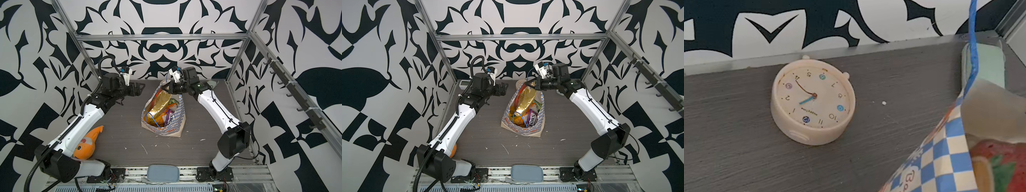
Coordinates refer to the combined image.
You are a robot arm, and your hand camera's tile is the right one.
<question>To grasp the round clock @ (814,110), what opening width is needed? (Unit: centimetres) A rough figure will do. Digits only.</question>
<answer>12</answer>
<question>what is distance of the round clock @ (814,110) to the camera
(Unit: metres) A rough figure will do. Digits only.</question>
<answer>0.48</answer>
